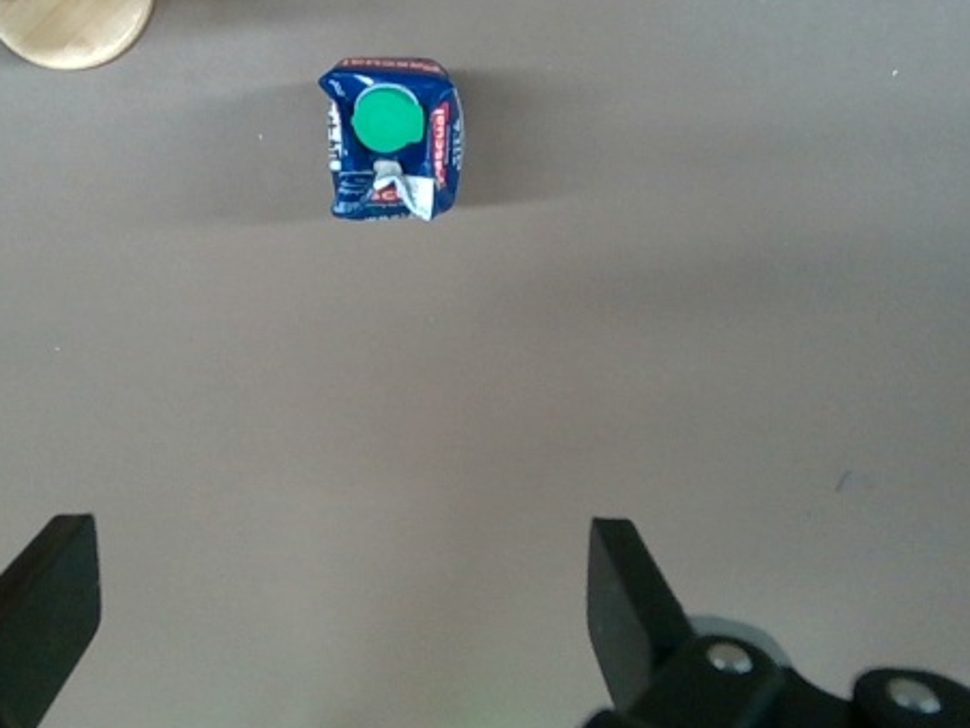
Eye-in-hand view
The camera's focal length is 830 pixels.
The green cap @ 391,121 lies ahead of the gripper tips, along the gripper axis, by 0.246 m.
